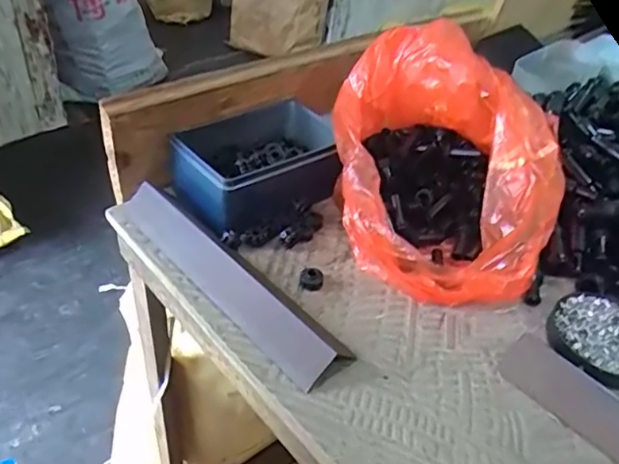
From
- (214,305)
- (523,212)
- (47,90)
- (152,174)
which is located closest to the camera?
(214,305)

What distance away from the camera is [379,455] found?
1.160 ft

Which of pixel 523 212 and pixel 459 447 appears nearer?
pixel 459 447

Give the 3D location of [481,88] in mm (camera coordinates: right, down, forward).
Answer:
(150, -125, 498)

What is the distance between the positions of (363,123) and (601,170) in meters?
0.24

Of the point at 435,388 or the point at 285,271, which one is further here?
the point at 285,271

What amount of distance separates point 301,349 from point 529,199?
0.24 metres

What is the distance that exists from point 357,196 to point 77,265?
1.43m

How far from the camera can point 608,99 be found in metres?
0.65

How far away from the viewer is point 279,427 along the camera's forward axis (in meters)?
0.41

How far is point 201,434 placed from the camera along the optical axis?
80.4 centimetres

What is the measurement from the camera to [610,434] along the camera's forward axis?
0.38 m

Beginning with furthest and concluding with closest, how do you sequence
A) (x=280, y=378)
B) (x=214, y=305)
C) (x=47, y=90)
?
(x=47, y=90), (x=214, y=305), (x=280, y=378)

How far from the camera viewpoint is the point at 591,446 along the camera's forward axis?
37.9 cm

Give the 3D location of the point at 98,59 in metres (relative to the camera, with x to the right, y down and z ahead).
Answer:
(-0.863, -0.702, 2.327)

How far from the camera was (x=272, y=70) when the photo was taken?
0.56 metres

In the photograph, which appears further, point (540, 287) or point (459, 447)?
point (540, 287)

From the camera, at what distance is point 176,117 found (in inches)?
19.83

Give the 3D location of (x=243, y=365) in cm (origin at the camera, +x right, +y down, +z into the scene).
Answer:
(-4.6, 9.4, 39.7)

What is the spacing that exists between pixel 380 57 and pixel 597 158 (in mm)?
242

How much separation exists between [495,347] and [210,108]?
1.057ft

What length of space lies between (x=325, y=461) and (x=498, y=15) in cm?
65.1

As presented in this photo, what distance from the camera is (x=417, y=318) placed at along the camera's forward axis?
45.1 cm
